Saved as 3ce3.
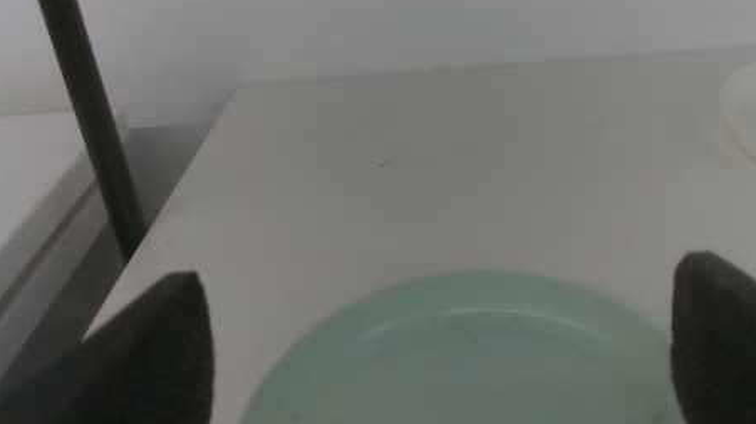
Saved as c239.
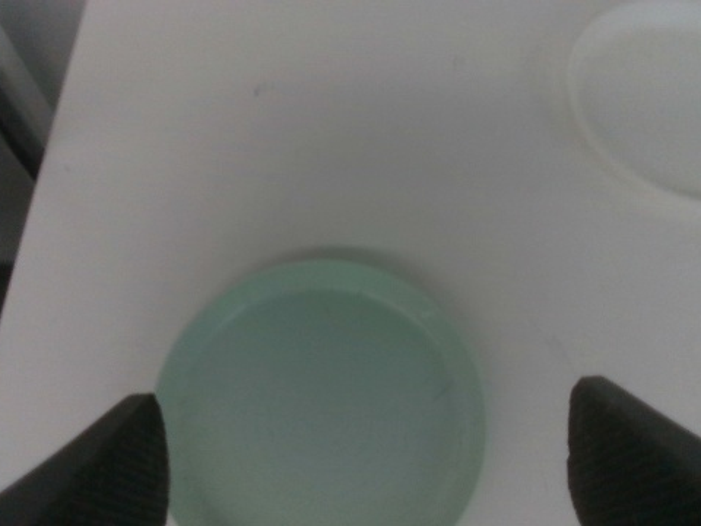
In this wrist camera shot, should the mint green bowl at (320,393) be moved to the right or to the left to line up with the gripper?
right
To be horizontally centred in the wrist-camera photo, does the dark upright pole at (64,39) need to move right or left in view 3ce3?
right
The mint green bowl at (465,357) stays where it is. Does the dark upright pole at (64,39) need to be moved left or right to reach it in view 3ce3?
right
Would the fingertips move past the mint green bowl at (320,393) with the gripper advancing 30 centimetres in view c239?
Yes
